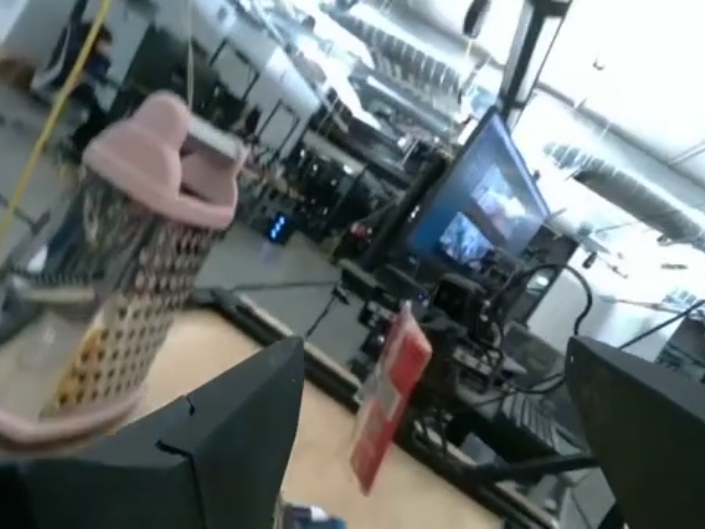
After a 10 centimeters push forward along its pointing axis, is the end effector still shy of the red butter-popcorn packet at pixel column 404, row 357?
Yes

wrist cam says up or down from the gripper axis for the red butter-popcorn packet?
Down

